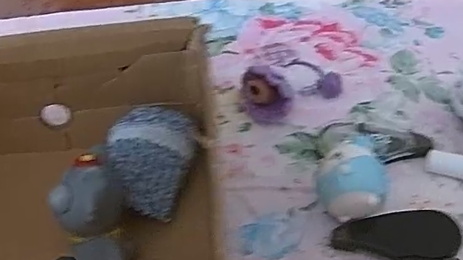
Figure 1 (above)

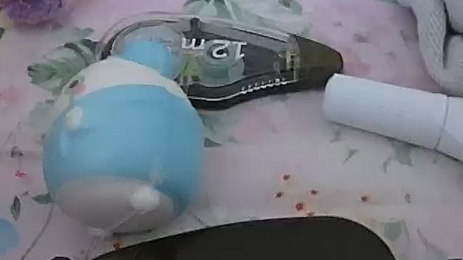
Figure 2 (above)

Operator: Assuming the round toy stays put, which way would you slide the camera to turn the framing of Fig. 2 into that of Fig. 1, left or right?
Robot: left
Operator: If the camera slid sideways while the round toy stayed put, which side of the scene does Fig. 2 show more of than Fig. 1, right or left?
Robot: right
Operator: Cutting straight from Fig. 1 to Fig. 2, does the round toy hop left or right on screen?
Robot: left
